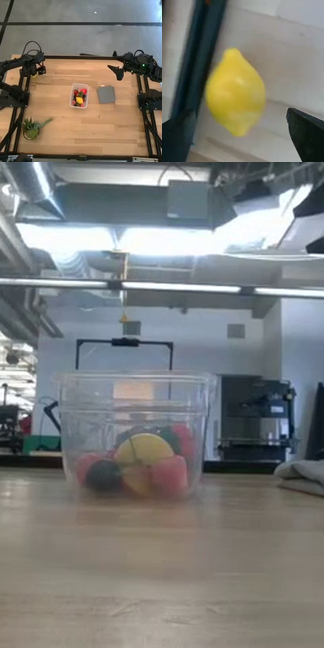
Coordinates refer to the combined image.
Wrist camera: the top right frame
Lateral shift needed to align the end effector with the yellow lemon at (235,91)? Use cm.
0.2 centimeters left
